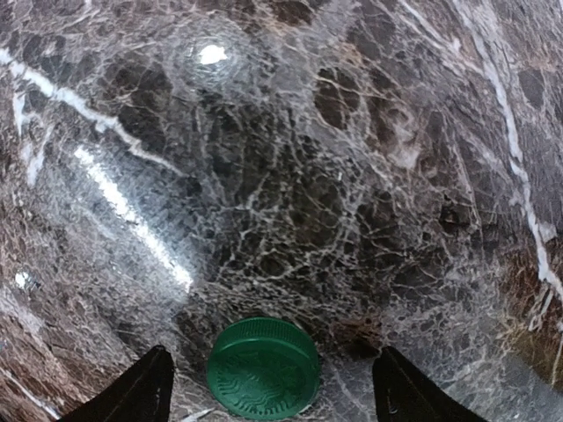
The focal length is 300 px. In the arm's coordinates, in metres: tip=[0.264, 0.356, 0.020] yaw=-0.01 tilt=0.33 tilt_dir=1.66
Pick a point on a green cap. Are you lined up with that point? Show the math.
Green cap: at (262, 364)
Going straight down, the gripper lands at: (274, 364)
Error right in the picture: about -0.004 m
Error up in the picture: about 0.003 m
Picture right, in the arm's axes = (cos(yaw), sin(yaw)) = (cos(-0.01), sin(-0.01)) = (1.000, -0.010)
Picture up, in the arm's axes = (-sin(yaw), cos(yaw)) = (0.010, 1.000)
Move = error right * picture right + error up * picture up = -0.004 * (1.000, -0.010) + 0.003 * (0.010, 1.000) = (-0.004, 0.003) m
Target = tip + move = (0.264, 0.356) + (-0.004, 0.003) = (0.260, 0.359) m
Length of the move = sqrt((-0.004)^2 + 0.003^2) = 0.005 m
Lined up (within 0.02 m)? 0.005 < 0.02, so yes
